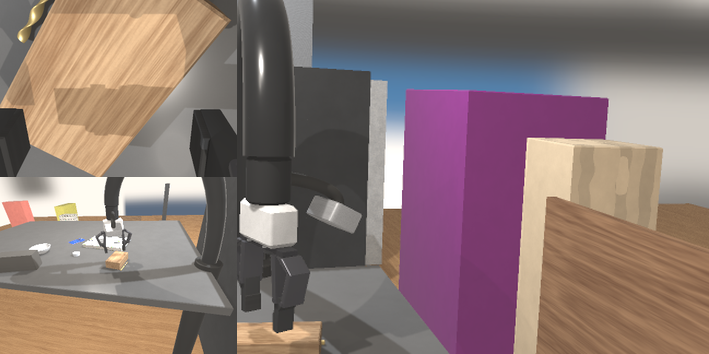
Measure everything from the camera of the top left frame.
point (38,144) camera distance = 14.3 cm
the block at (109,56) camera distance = 12.1 cm
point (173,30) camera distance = 11.5 cm
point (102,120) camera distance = 13.5 cm
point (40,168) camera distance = 19.0 cm
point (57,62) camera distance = 12.3 cm
